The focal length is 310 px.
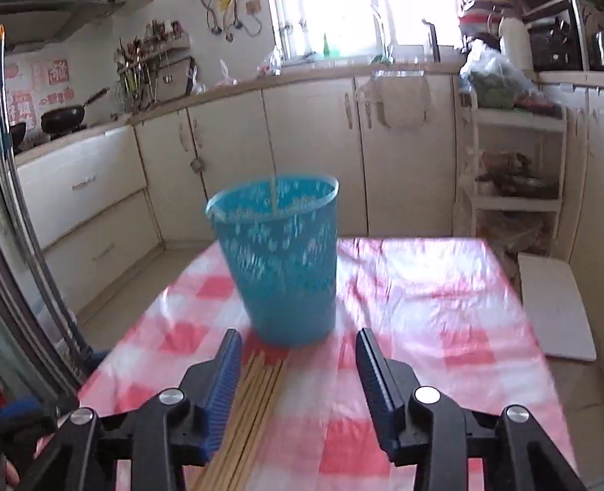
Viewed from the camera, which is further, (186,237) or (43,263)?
(186,237)

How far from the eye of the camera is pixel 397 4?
128.5 cm

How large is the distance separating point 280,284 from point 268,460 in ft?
0.511

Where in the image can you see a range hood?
(36, 13)

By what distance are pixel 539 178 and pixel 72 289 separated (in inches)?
71.62

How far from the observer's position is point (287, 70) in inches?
61.75

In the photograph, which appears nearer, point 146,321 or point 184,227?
point 146,321

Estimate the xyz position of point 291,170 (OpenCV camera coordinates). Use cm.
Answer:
(-4.2, -31.5, 127.5)

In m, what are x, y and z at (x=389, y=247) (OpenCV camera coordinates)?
(0.143, 0.003, 0.493)

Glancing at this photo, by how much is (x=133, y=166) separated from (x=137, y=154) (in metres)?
0.066

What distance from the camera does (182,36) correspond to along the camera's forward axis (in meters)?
1.511

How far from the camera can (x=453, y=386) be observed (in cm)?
24.3

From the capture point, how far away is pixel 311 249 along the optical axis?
0.896ft

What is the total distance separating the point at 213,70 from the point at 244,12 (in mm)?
411

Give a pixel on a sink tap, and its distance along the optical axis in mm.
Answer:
(435, 46), 1203 mm

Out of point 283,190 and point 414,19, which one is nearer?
point 283,190

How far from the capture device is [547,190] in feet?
2.556

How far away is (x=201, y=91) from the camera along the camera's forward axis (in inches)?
50.45

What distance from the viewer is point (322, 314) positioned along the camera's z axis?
1.055ft
